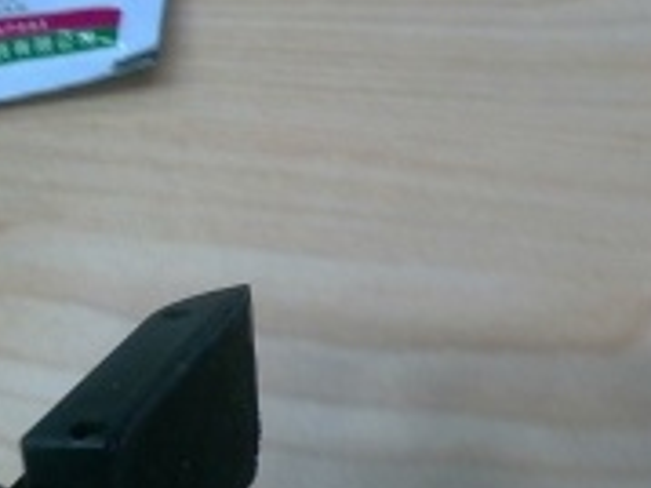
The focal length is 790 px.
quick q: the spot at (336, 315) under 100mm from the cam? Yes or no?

no

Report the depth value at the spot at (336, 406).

138mm

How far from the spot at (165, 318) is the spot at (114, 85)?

120mm

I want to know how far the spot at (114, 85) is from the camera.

198mm

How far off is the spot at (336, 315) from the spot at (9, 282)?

66mm

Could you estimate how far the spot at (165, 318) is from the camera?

91mm

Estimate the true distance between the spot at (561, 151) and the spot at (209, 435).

109mm

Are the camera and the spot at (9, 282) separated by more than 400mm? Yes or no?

no

